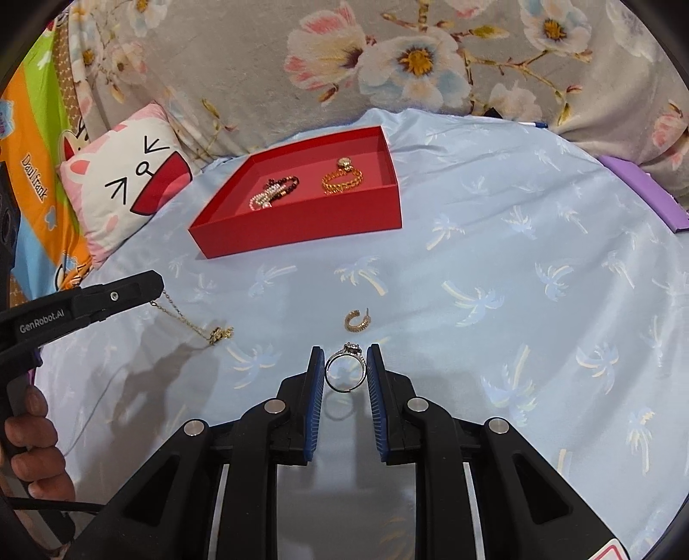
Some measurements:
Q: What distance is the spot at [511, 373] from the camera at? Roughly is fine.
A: Approx. 14 centimeters.
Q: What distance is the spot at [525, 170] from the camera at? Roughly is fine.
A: Approx. 30 centimeters.
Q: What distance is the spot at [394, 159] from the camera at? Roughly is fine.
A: Approx. 38 centimeters.
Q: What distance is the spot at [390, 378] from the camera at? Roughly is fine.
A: Approx. 9 centimeters.
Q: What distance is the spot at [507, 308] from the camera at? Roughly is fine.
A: Approx. 17 centimeters.
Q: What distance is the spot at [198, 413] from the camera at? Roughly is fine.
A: Approx. 16 centimeters.
